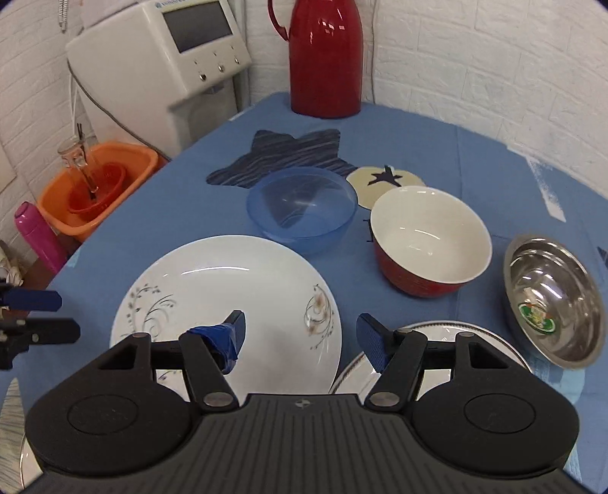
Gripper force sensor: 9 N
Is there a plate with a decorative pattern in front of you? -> Yes, there is a plate with a floral pattern in front of me.
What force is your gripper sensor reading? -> 9 N
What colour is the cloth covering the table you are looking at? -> The cloth covering the table is blue.
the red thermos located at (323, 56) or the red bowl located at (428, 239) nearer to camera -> the red bowl
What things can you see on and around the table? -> Plates, bowls, a jug, a bottle and a white machine
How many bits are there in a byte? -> Eight bits
